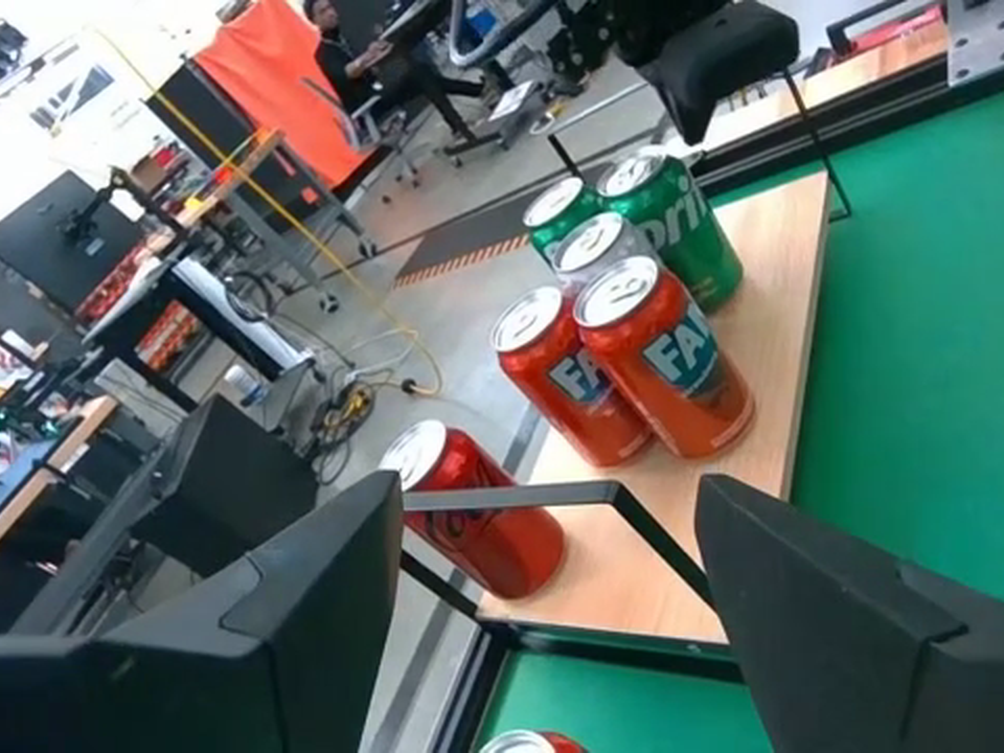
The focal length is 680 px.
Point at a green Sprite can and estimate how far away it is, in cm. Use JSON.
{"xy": [647, 189], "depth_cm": 46.3}
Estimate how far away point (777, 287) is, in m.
0.489
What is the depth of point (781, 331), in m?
0.457
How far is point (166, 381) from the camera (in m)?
3.193
